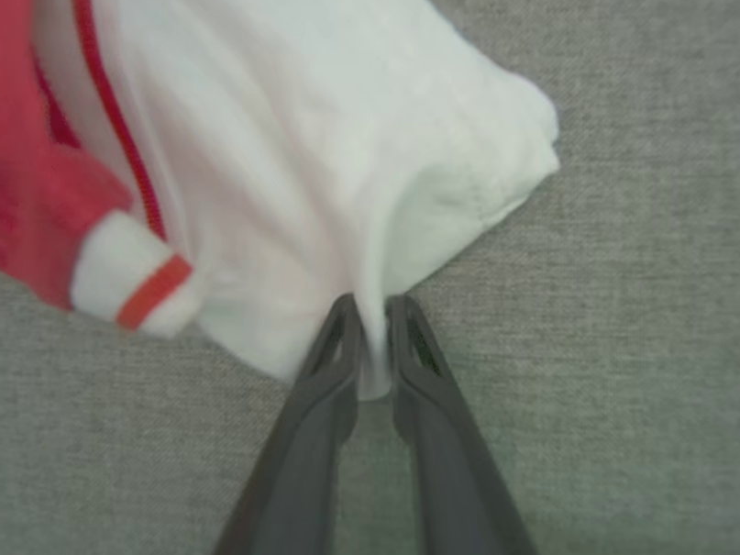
| camera depth of the shirt at (x=342, y=138) | 9 cm |
| sensor-to-surface at (x=710, y=341) distance | 9 cm |
| the shirt at (x=342, y=138) → the surface at (x=68, y=420) length | 9 cm |
| depth at the surface at (x=520, y=280) | 9 cm |
| the surface at (x=314, y=203) depth from viewpoint | 9 cm |
